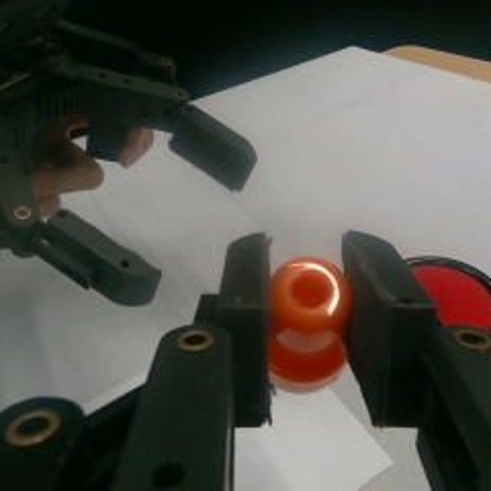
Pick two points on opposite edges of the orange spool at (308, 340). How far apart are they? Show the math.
True span: about 3.0 cm
Edges: (306, 392), (313, 259)
Span in pixels = sqrt((313 - 306)^2 + (392 - 259)^2) = 133 px
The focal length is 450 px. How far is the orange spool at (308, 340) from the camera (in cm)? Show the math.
Depth = focal length * true span / span in pixels = 450 * 3.0 / 133 = 10.2 cm
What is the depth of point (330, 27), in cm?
89.1
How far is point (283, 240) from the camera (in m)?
0.296
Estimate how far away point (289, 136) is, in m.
0.415
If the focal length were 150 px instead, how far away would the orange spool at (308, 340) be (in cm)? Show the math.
Depth = focal length * true span / span in pixels = 150 * 3.0 / 133 = 3.4 cm
